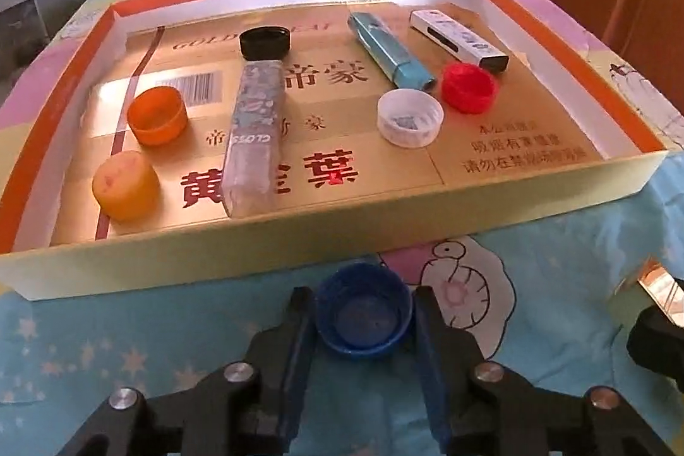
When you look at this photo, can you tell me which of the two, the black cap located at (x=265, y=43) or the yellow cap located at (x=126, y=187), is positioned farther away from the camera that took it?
The black cap.
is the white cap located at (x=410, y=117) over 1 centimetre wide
Yes.
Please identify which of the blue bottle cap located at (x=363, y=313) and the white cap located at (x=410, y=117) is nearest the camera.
The blue bottle cap.
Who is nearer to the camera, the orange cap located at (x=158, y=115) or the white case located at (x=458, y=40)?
The orange cap.
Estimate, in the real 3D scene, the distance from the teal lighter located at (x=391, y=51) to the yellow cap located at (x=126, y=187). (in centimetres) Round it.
About 15 centimetres.
